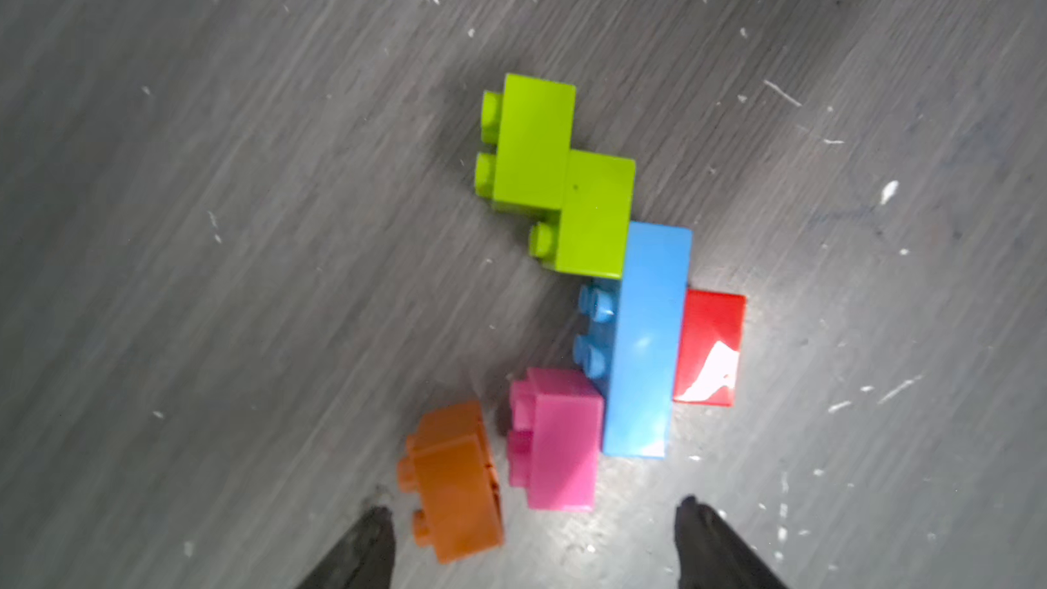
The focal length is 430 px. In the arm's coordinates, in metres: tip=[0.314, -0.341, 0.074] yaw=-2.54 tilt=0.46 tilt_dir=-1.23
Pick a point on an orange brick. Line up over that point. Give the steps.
Orange brick: pixel (453, 481)
Where the gripper would land: (515, 480)
Error right in the picture ~ -0.016 m
Error up in the picture ~ 0.003 m
Picture right, in the arm's axes = (cos(yaw), sin(yaw)) = (cos(-2.54), sin(-2.54)) = (-0.824, -0.566)
Picture up, in the arm's axes = (-sin(yaw), cos(yaw)) = (0.566, -0.824)
Move = error right * picture right + error up * picture up = -0.016 * (-0.824, -0.566) + 0.003 * (0.566, -0.824) = (0.015, 0.007) m
Goal = tip + move = (0.314, -0.341) + (0.015, 0.007) = (0.329, -0.334) m
Distance to move = sqrt(0.015**2 + 0.007**2) = 0.017 m
Lined up already (within 0.02 m)? 0.017 < 0.02, so yes
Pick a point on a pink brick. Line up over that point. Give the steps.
Pink brick: pixel (559, 438)
Where the gripper would land: (515, 480)
Error right in the picture ~ 0.013 m
Error up in the picture ~ 0.012 m
Picture right, in the arm's axes = (cos(yaw), sin(yaw)) = (cos(-2.54), sin(-2.54)) = (-0.824, -0.566)
Picture up, in the arm's axes = (-sin(yaw), cos(yaw)) = (0.566, -0.824)
Move = error right * picture right + error up * picture up = 0.013 * (-0.824, -0.566) + 0.012 * (0.566, -0.824) = (-0.004, -0.017) m
Goal = tip + move = (0.314, -0.341) + (-0.004, -0.017) = (0.310, -0.358) m
Distance to move = sqrt((-0.004)**2 + (-0.017)**2) = 0.017 m
Lined up already (within 0.02 m)? 0.017 < 0.02, so yes
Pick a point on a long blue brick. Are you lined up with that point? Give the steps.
Long blue brick: pixel (643, 344)
Where the gripper would land: (515, 480)
Error right in the picture ~ 0.037 m
Error up in the picture ~ 0.036 m
Picture right, in the arm's axes = (cos(yaw), sin(yaw)) = (cos(-2.54), sin(-2.54)) = (-0.824, -0.566)
Picture up, in the arm's axes = (-sin(yaw), cos(yaw)) = (0.566, -0.824)
Move = error right * picture right + error up * picture up = 0.037 * (-0.824, -0.566) + 0.036 * (0.566, -0.824) = (-0.010, -0.051) m
Goal = tip + move = (0.314, -0.341) + (-0.010, -0.051) = (0.304, -0.392) m
Distance to move = sqrt((-0.010)**2 + (-0.051)**2) = 0.052 m
Lined up (within 0.02 m)? 0.052 >= 0.02, so no
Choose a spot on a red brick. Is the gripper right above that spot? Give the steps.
Red brick: pixel (711, 348)
Where the gripper would land: (515, 480)
Error right in the picture ~ 0.058 m
Error up in the picture ~ 0.034 m
Picture right, in the arm's axes = (cos(yaw), sin(yaw)) = (cos(-2.54), sin(-2.54)) = (-0.824, -0.566)
Picture up, in the arm's axes = (-sin(yaw), cos(yaw)) = (0.566, -0.824)
Move = error right * picture right + error up * picture up = 0.058 * (-0.824, -0.566) + 0.034 * (0.566, -0.824) = (-0.029, -0.061) m
Goal = tip + move = (0.314, -0.341) + (-0.029, -0.061) = (0.285, -0.402) m
Distance to move = sqrt((-0.029)**2 + (-0.061)**2) = 0.068 m
Lined up (within 0.02 m)? 0.068 >= 0.02, so no
